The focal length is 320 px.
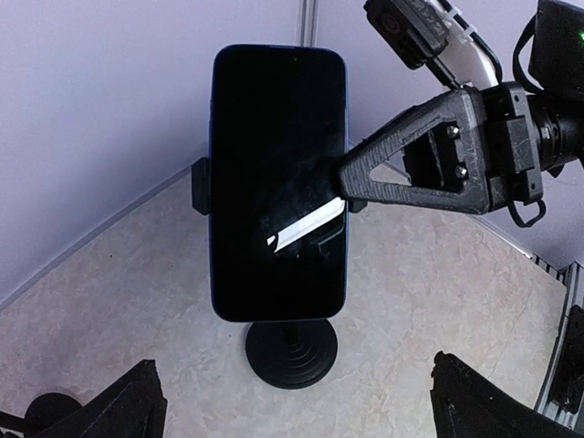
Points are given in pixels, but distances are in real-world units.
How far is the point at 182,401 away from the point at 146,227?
11.15 inches

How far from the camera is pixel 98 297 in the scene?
0.406 meters

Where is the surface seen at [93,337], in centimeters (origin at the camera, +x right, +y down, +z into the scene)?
(-27.5, 16.2, 36.6)

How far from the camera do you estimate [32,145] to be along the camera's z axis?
0.336 m

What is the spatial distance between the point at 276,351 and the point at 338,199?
271mm

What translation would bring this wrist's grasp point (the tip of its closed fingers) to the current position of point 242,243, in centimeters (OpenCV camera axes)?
(-2.5, -3.9, 5.8)

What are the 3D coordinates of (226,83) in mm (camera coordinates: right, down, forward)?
(-33, -68, 149)

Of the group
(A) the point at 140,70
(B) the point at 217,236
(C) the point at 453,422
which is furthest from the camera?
(A) the point at 140,70

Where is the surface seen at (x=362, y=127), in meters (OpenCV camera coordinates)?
(0.160, -0.212, 0.711)

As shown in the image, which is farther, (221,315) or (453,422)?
(221,315)

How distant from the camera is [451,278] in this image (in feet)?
1.510

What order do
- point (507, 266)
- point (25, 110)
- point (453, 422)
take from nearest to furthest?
point (453, 422) < point (25, 110) < point (507, 266)

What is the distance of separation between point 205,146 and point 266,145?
50.6cm

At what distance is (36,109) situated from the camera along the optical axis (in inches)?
12.47

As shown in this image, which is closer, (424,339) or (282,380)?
(282,380)

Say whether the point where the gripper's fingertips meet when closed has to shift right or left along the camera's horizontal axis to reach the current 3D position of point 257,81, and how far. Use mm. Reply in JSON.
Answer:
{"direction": "left", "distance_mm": 19}

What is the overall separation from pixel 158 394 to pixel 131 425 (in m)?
0.018

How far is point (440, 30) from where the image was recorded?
0.151 metres

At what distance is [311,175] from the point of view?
0.156 m

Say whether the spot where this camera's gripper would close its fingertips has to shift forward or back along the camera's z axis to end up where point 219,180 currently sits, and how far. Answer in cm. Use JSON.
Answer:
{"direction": "forward", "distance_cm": 5.6}

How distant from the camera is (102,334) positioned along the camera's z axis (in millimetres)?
372

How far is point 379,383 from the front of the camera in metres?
0.357

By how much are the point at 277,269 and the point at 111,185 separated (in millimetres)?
456

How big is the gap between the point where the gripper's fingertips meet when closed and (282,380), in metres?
0.287

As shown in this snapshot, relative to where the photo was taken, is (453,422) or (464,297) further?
(464,297)

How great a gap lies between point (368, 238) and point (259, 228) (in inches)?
14.82

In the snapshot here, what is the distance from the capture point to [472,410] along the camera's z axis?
0.218 feet
